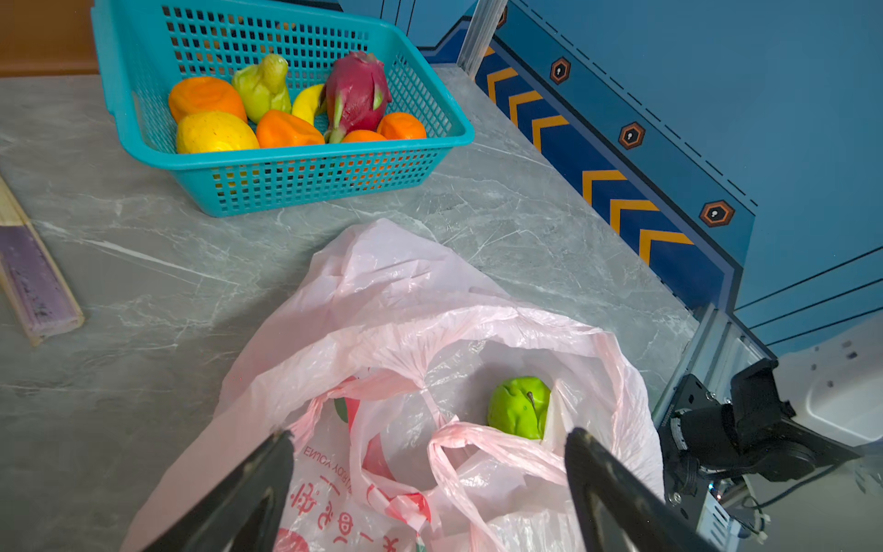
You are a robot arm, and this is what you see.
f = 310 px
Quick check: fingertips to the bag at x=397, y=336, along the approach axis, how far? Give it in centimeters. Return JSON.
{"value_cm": 6.9}
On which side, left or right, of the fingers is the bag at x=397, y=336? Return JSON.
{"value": "left"}
